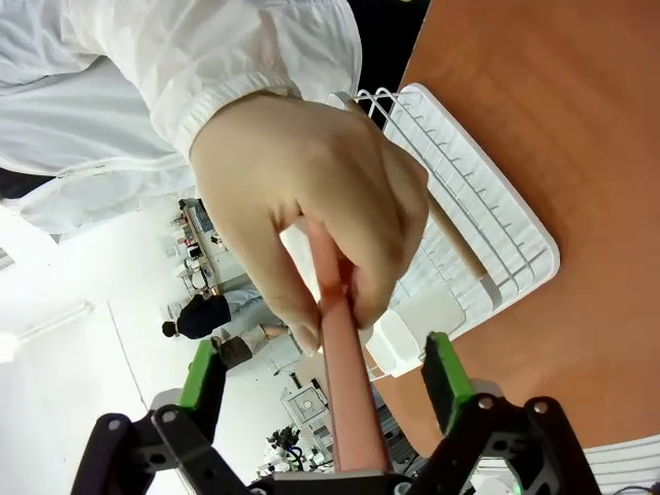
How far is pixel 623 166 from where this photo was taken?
27.1 cm

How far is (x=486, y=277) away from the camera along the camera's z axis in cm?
31.6

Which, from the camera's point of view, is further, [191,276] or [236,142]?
[191,276]

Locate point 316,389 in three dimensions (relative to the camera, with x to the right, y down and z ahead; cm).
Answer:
(-9.6, 90.0, 239.0)

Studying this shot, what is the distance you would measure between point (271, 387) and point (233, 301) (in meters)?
1.274

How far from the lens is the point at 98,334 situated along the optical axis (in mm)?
4473

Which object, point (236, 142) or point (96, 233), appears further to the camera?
point (96, 233)

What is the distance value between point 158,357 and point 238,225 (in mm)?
5140

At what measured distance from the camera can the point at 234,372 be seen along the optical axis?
15.405 ft

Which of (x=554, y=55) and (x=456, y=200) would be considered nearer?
(x=554, y=55)

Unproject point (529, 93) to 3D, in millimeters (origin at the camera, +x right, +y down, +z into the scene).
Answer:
(215, -174, 335)

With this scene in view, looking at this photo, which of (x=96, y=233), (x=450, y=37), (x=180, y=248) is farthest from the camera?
(x=180, y=248)

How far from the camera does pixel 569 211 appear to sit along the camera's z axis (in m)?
0.349

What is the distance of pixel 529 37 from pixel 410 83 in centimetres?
18.8

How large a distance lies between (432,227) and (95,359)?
5.291 m

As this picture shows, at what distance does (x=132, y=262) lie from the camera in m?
4.601

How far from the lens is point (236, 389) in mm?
4598

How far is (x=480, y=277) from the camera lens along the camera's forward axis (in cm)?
31.7

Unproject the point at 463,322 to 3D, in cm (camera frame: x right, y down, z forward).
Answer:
(18.2, 9.2, 48.2)

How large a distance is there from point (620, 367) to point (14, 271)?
5.305 meters

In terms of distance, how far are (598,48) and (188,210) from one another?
16.039 ft

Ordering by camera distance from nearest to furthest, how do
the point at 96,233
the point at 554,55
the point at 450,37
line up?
1. the point at 554,55
2. the point at 450,37
3. the point at 96,233

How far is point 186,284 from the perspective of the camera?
16.248ft
